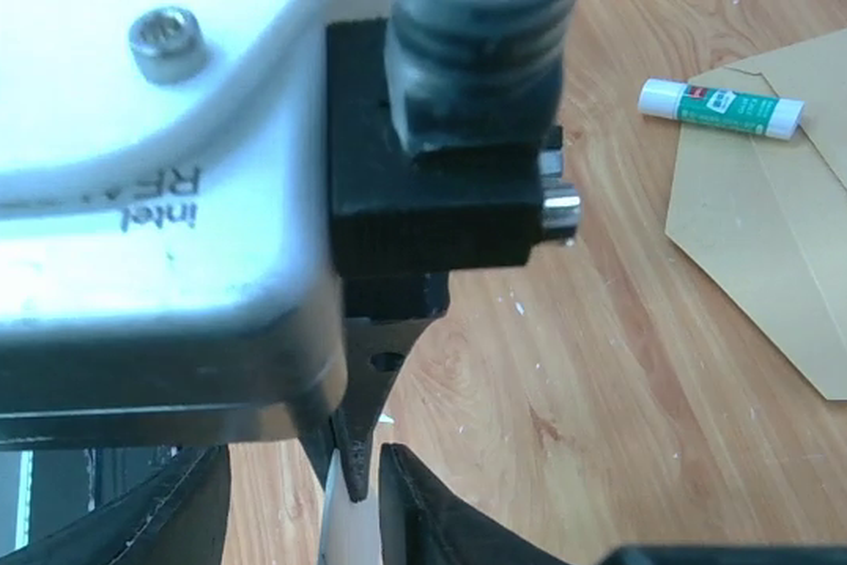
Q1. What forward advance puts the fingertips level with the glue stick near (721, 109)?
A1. 27.0cm.

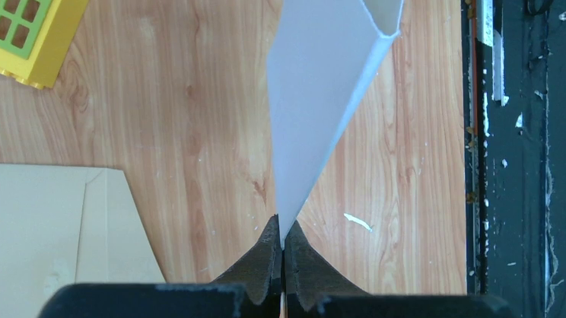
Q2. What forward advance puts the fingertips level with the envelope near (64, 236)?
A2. 7.2cm.

